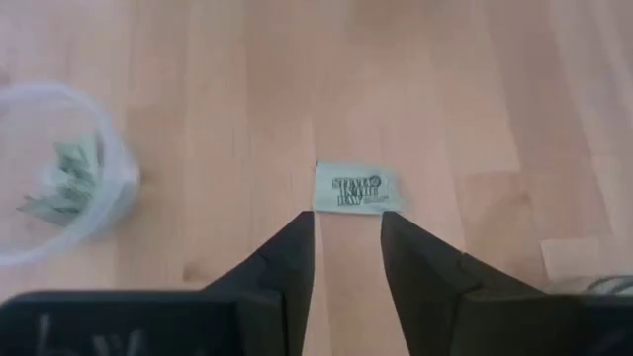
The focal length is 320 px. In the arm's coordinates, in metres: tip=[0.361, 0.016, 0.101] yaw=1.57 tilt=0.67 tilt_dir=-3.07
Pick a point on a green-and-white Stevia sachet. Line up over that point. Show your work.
Green-and-white Stevia sachet: pixel (354, 187)
Where the gripper would land: (341, 255)
Error right in the image ≈ 0.010 m
Error up in the image ≈ 0.045 m
Image right, in the arm's axes = (cos(yaw), sin(yaw)) = (cos(1.57), sin(1.57)) = (0.001, 1.000)
Image up, in the arm's axes = (-sin(yaw), cos(yaw)) = (-1.000, 0.001)
Move = error right × image right + error up × image up = 0.010 × (0.001, 1.000) + 0.045 × (-1.000, 0.001) = (-0.045, 0.010) m
New position = tip + move = (0.361, 0.016) + (-0.045, 0.010) = (0.316, 0.026) m
Length of the move = √((-0.045)² + 0.010²) = 0.046 m
Already lined up (within 0.02 m)? 0.046 ≥ 0.02, so no
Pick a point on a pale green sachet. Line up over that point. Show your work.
Pale green sachet: pixel (55, 208)
Where the gripper would land: (341, 255)
Error right in the image ≈ -0.190 m
Error up in the image ≈ 0.029 m
Image right, in the arm's axes = (cos(yaw), sin(yaw)) = (cos(1.57), sin(1.57)) = (0.001, 1.000)
Image up, in the arm's axes = (-sin(yaw), cos(yaw)) = (-1.000, 0.001)
Move = error right × image right + error up × image up = -0.190 × (0.001, 1.000) + 0.029 × (-1.000, 0.001) = (-0.029, -0.190) m
New position = tip + move = (0.361, 0.016) + (-0.029, -0.190) = (0.332, -0.174) m
Length of the move = √((-0.029)² + (-0.190)²) = 0.192 m
Already lined up (within 0.02 m)? 0.192 ≥ 0.02, so no
